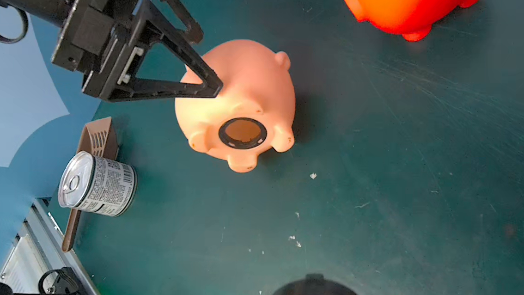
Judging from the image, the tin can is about 10.0 centimetres long.
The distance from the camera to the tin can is 41.5 centimetres.
